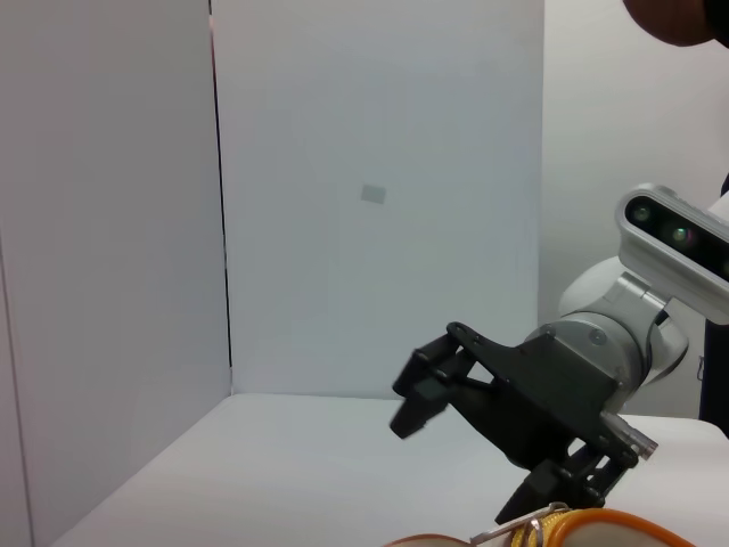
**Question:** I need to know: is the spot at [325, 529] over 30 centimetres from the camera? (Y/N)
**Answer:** Y

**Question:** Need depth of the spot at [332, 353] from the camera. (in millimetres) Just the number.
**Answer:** 921

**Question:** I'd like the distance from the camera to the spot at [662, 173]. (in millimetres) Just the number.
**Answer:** 1593

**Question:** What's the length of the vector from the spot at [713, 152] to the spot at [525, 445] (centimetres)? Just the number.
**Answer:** 145

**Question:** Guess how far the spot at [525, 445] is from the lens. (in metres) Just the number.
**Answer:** 0.35

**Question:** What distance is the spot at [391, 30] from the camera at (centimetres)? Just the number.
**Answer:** 83

